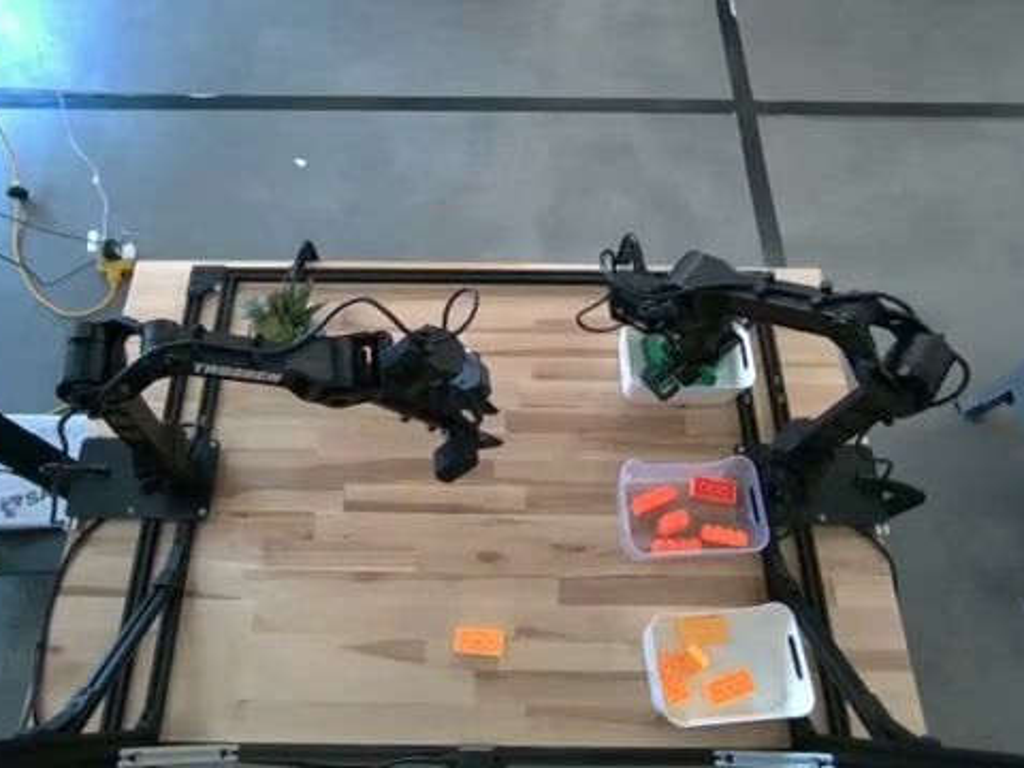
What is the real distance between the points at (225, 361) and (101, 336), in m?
0.129
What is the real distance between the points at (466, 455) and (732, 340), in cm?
43.2
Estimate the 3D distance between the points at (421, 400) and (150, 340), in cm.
30.3
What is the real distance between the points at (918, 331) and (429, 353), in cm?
50.9
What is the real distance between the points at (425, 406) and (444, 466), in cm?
7.6
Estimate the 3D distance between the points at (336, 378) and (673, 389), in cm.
47.9
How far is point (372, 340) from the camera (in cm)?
78.7
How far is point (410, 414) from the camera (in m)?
0.830
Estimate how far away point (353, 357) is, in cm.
76.2
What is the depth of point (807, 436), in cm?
86.5
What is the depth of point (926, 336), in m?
0.687
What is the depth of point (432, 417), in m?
0.837
